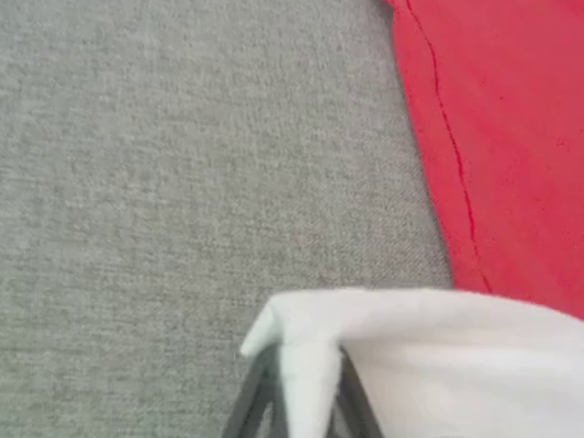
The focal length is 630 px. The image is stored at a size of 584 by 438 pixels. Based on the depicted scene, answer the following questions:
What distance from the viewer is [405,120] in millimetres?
186

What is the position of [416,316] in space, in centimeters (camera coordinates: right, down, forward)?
(2.0, 1.6, 10.1)

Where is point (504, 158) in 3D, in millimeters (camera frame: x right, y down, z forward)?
(63, -18, 185)

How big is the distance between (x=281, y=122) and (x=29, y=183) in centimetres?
6.4

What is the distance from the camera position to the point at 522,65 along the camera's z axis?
8.47 inches

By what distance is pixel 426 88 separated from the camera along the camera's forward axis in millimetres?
190

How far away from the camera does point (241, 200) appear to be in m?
0.15

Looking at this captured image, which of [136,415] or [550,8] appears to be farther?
[550,8]

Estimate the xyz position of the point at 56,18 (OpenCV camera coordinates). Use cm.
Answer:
(-6.0, -5.1, 16.9)

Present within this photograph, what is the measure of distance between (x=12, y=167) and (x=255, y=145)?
0.06 metres

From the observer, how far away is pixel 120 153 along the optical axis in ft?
0.49

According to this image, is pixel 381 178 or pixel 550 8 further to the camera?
pixel 550 8

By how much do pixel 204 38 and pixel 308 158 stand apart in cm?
4.7

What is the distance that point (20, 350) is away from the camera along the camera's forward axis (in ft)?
0.39

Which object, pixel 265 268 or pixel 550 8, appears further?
pixel 550 8

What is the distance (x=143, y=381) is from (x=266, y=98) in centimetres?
8.5

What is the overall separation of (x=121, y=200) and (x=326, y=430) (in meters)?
0.08

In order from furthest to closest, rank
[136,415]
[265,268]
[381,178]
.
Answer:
[381,178] > [265,268] > [136,415]

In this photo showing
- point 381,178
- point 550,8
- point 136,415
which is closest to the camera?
point 136,415

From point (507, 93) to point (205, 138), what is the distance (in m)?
0.10

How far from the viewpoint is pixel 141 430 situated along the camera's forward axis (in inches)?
4.67

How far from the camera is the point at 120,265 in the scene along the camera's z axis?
5.29 inches

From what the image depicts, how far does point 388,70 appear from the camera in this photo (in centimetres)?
19.8
